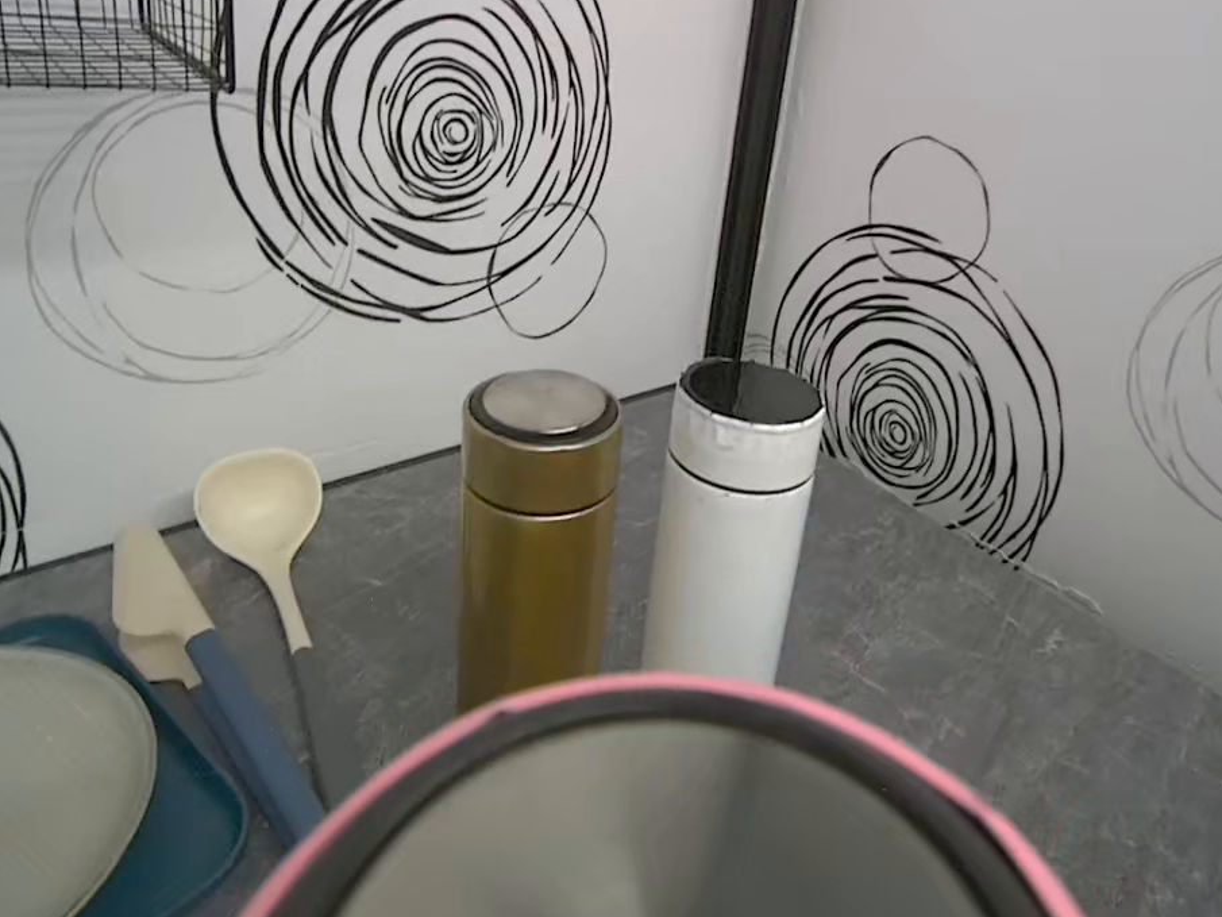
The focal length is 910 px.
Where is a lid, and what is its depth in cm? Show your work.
Pixel: (538, 417)
Opposite edges: (463, 441), (619, 441)
Span in pixels = 619 - 463 = 156 px
Real span ~ 5.8 cm
Depth = focal length * real span / span in pixels = 910 * 5.8 / 156 = 33.8 cm
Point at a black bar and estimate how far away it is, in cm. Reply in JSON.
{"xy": [754, 107], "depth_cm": 85.9}
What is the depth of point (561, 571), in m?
0.36
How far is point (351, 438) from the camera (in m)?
0.73
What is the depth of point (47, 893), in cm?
37.5
